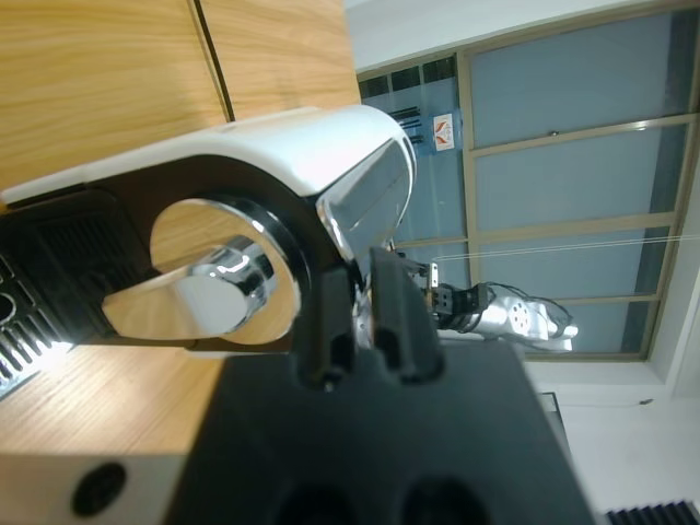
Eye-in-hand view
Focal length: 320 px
- which one closer to camera, the surface at (298,178) or the surface at (603,147)?
- the surface at (298,178)
- The surface at (382,77) and the surface at (529,260): distance?
- about 1.88 meters
- is the surface at (529,260) further away than 4 meters from cam
Return a boolean.
- false
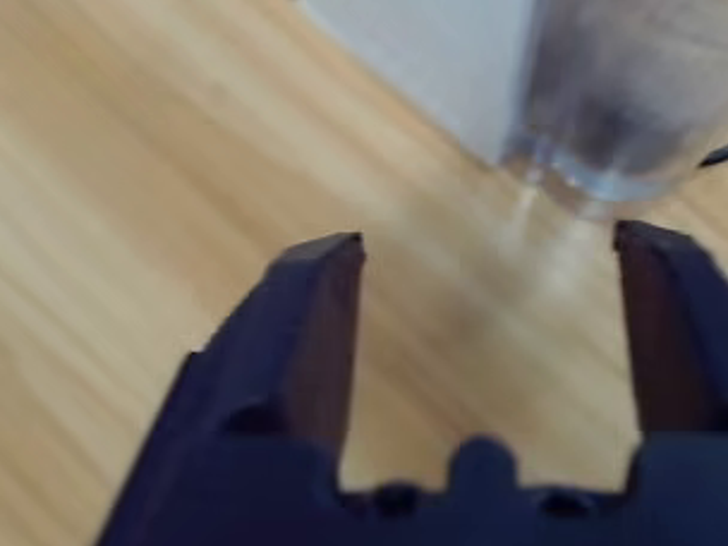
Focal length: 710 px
- which one closer to camera, the surface at (128,161) or the surface at (561,27)?
- the surface at (561,27)
- The surface at (369,362) and the surface at (484,348): distance?
- about 0.05 meters
- is the surface at (717,137) further away than 0.6 meters from cam
Return a boolean.
- false
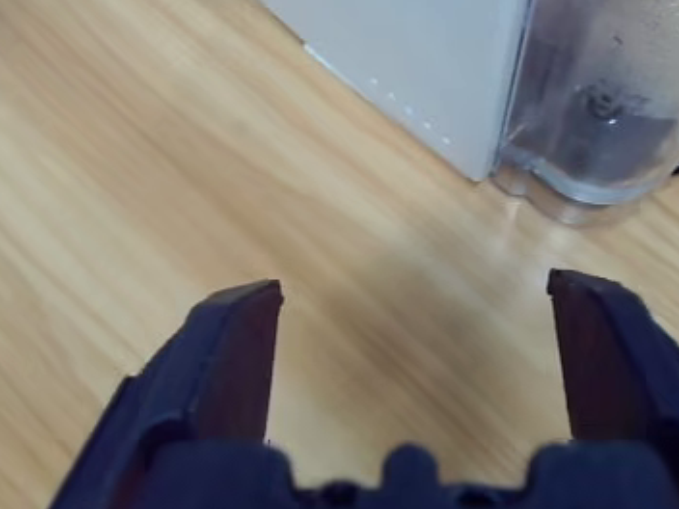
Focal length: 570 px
- which one closer to camera, the surface at (114,81) or the surface at (78,311)?
- the surface at (78,311)
- The surface at (95,294) and the surface at (434,126): distance?
- about 0.18 meters
- is the surface at (269,64) further away than 0.24 meters from cam
Return a boolean.
- true
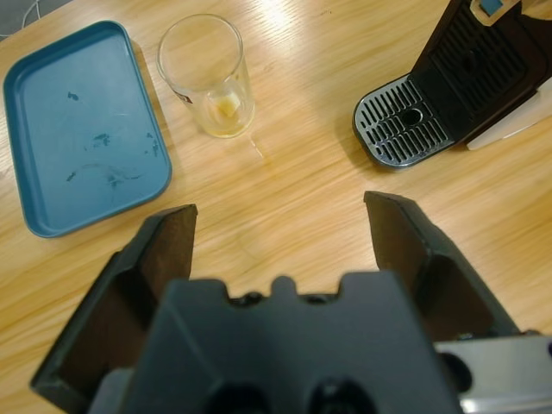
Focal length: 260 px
- which one closer to camera, the surface at (194,103) or the surface at (21,377)?
- the surface at (194,103)
- The surface at (87,125) and the surface at (458,41): distance?
- about 0.37 meters
- is the surface at (87,125) further away than 0.46 meters from cam
Return a boolean.
- false
